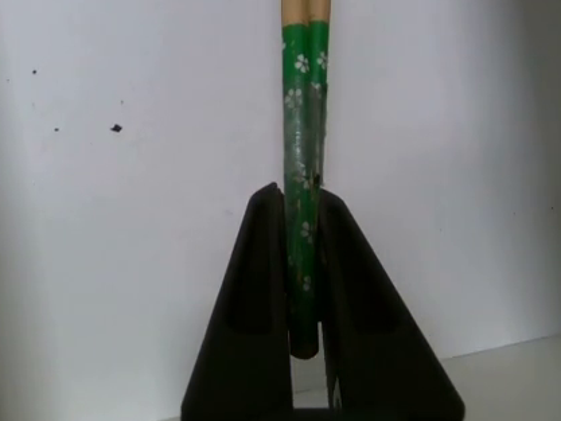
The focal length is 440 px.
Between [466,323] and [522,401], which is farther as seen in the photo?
[466,323]

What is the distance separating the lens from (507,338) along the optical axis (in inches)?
8.22

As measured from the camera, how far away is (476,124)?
21.0 cm

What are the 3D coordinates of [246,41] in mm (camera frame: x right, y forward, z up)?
(-16, 200, 78)

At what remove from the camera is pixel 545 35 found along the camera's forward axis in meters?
0.213

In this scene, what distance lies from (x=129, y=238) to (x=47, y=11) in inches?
4.35

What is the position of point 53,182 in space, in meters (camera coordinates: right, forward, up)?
(-0.103, 0.191, 0.013)

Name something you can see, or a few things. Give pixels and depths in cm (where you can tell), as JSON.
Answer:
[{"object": "chopsticks", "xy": [306, 131]}, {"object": "drawer", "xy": [106, 240], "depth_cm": 19.2}]

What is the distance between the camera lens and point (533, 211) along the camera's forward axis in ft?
0.695

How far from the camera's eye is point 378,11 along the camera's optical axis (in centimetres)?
20.6

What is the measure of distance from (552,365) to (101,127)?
0.226m

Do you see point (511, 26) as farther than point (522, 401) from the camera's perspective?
Yes

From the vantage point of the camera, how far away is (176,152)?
0.196m

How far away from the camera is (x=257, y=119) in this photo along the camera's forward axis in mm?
200

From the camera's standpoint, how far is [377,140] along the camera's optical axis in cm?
20.5

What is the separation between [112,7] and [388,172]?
0.487 feet

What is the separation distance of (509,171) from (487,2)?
0.083 m
